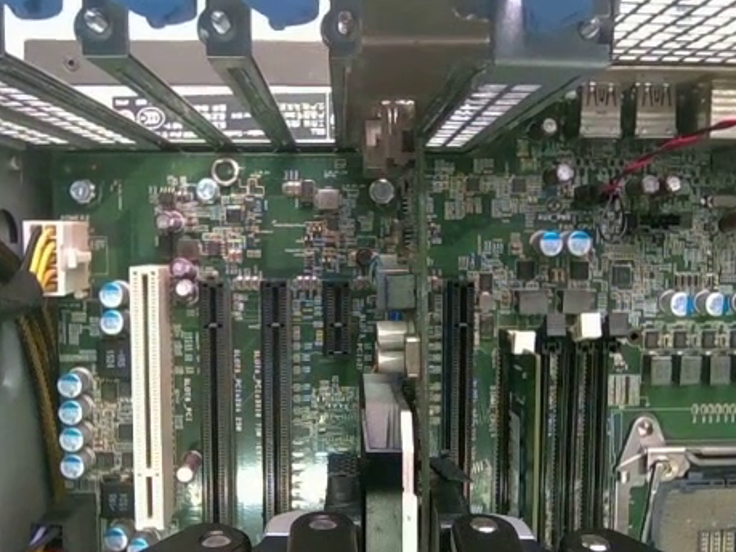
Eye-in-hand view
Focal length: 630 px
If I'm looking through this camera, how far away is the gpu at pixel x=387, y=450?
126 millimetres.
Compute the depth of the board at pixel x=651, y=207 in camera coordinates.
216 millimetres.
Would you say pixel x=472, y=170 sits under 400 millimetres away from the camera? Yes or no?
Yes.
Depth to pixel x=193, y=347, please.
213 millimetres.
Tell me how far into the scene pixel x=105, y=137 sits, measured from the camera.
186 millimetres.
